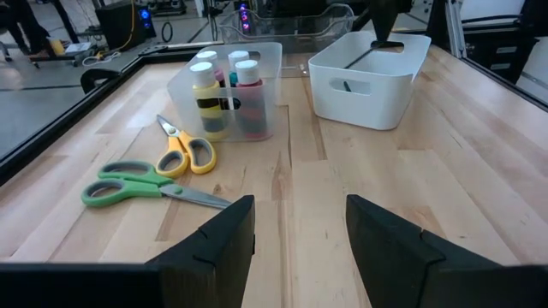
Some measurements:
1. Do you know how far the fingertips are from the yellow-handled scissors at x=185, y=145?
About 29.4 cm.
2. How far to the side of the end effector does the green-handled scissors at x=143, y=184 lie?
Left by 16.0 cm.
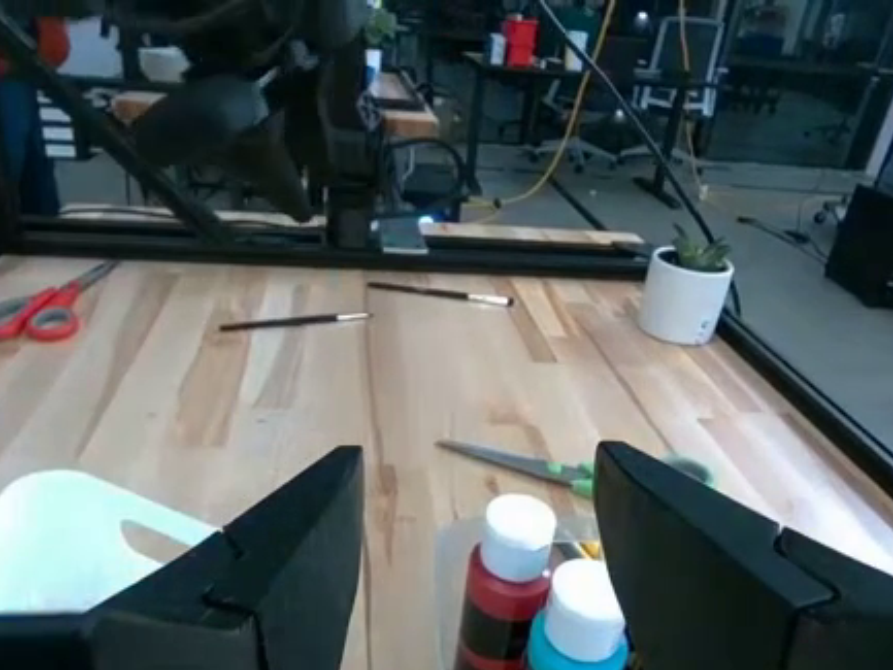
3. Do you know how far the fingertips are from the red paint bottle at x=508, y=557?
About 14.3 cm.
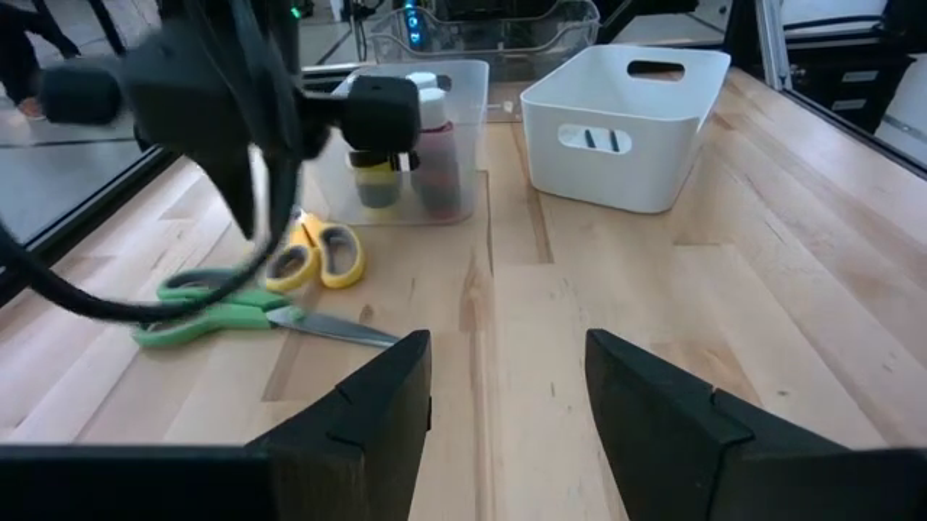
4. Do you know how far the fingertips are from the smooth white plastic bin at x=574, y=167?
About 29.5 cm.
